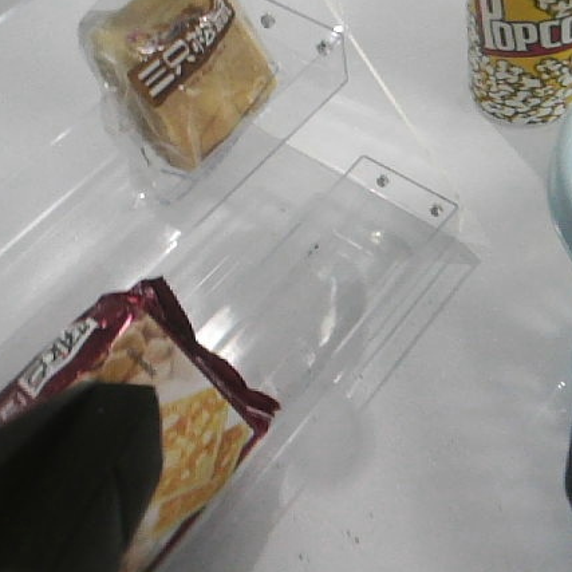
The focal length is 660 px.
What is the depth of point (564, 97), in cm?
46.9
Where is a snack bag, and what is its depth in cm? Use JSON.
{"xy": [181, 63], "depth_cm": 29.9}
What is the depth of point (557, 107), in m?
0.477
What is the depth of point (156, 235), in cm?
46.5
